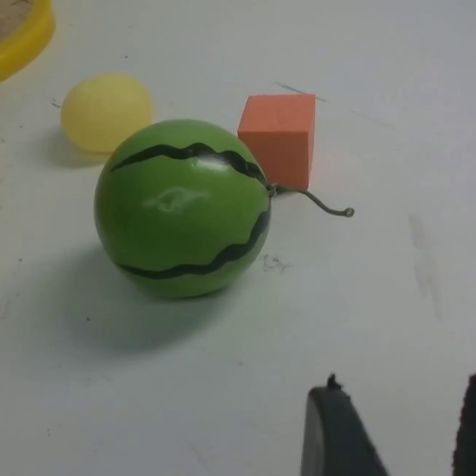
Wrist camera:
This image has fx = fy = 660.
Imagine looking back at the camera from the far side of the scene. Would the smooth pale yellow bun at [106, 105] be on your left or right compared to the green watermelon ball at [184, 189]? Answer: Right
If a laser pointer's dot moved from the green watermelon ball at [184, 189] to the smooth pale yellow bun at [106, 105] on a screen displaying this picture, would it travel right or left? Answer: Left
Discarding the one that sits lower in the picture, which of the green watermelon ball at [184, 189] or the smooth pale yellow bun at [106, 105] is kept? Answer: The smooth pale yellow bun
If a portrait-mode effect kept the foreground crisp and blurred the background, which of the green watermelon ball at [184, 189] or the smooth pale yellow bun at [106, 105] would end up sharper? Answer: The green watermelon ball
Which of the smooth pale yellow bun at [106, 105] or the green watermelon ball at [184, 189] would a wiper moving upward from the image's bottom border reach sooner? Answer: The green watermelon ball
